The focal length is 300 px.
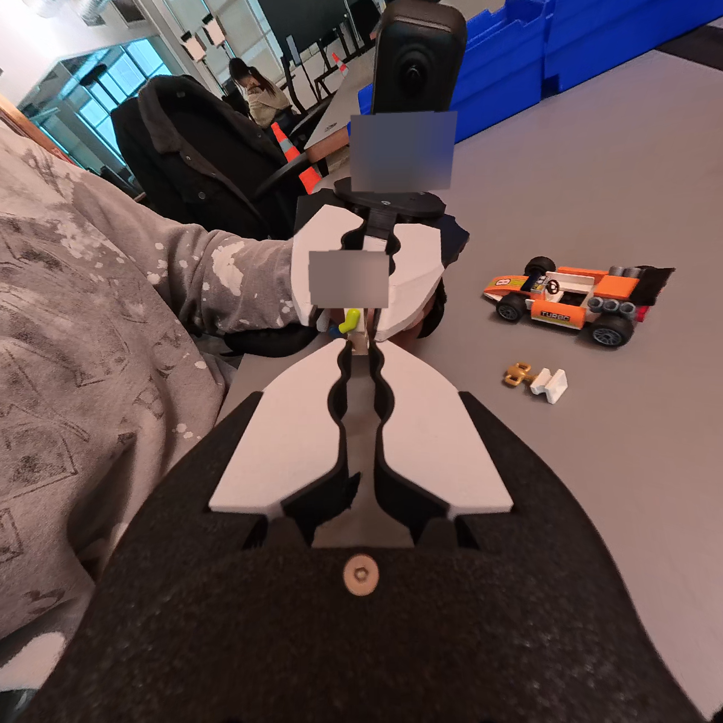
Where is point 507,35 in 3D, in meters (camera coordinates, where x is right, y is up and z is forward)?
(0.185, 0.415, 0.385)

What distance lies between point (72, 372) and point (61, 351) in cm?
1.7

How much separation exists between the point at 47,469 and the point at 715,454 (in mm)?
394

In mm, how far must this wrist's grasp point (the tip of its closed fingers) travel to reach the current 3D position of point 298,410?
63

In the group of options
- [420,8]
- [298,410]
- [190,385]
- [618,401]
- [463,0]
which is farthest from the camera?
[463,0]

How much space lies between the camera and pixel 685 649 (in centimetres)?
11.6

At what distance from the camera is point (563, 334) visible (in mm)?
214

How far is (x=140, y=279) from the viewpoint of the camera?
1.017 ft

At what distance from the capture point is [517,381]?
20.2 cm

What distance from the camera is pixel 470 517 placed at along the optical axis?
0.203ft

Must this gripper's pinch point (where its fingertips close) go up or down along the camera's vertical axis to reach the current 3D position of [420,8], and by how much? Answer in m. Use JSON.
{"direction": "up", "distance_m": 0.159}

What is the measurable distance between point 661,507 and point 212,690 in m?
0.190

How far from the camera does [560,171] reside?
1.070 feet

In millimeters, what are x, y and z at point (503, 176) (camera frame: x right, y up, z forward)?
(174, 227, 372)

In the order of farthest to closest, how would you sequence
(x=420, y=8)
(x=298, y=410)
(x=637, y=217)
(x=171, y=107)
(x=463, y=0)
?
(x=463, y=0) > (x=171, y=107) > (x=637, y=217) > (x=420, y=8) > (x=298, y=410)

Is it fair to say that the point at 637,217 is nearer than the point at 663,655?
No

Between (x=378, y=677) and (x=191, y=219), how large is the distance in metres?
1.133

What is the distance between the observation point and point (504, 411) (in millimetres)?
201

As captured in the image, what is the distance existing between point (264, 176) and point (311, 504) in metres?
1.296

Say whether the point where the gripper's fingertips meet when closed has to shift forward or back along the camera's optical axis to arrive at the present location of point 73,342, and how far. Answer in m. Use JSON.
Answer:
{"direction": "forward", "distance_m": 0.097}

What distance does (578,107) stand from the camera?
1.279ft

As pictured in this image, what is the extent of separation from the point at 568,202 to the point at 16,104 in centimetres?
620.0

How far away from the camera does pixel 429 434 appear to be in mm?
80

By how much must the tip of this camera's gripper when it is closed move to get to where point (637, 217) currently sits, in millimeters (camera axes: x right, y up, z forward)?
(223, 108, 101)

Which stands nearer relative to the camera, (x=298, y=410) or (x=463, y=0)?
(x=298, y=410)

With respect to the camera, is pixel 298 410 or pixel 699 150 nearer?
pixel 298 410

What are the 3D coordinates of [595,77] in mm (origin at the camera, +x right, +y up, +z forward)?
(318, 386, 413)
